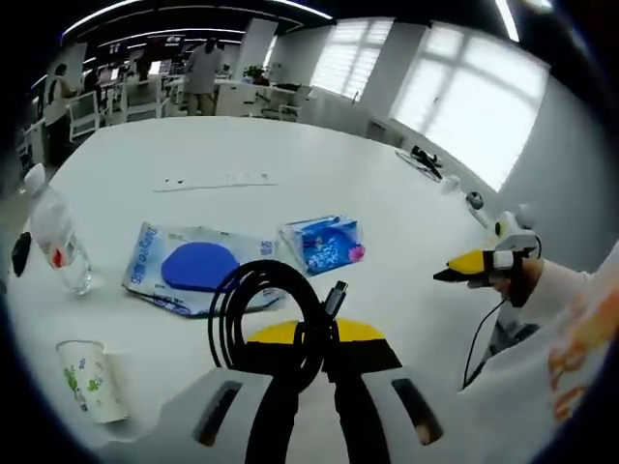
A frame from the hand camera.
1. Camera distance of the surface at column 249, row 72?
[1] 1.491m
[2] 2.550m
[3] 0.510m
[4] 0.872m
2
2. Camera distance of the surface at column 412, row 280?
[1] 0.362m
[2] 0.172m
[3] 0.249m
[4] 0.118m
1
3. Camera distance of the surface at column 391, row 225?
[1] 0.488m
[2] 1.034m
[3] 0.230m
1
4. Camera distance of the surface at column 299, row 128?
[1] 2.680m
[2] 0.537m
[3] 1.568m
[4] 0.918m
4
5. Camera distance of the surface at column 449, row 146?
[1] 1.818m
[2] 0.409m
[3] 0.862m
1
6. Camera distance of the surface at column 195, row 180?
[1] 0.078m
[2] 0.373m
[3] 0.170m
2
